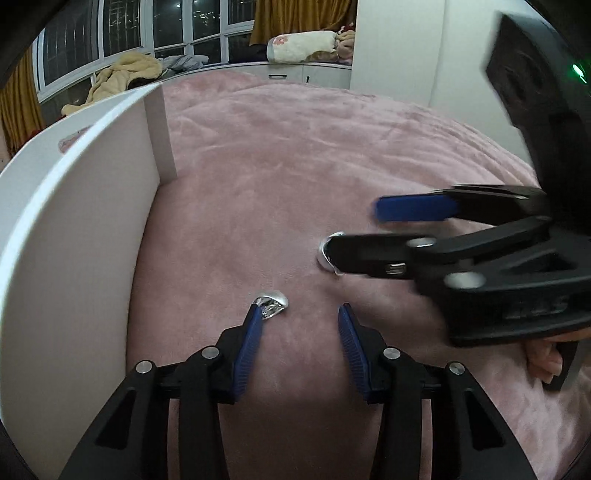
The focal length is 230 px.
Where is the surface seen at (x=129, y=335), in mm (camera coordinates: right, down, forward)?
(-100, 47, 100)

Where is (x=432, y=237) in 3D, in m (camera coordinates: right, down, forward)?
(0.050, -0.006, 0.074)

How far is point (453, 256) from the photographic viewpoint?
0.064 meters

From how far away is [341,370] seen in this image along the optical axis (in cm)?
10.0

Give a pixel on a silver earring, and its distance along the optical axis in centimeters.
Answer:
[272,300], 12.0 centimeters

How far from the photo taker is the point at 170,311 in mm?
112

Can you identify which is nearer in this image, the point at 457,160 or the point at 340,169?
the point at 340,169

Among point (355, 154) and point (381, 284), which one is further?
point (355, 154)

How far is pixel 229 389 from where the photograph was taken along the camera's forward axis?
0.062 meters

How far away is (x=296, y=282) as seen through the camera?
0.423ft

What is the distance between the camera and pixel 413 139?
0.262 meters

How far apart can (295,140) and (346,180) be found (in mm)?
92

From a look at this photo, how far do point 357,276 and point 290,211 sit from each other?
0.219 feet

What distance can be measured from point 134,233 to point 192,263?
0.052 meters

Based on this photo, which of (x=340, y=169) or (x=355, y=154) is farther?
(x=355, y=154)

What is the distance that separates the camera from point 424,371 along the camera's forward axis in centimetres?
6.6

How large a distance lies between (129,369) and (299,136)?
0.276 meters

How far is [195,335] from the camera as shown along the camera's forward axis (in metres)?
0.106
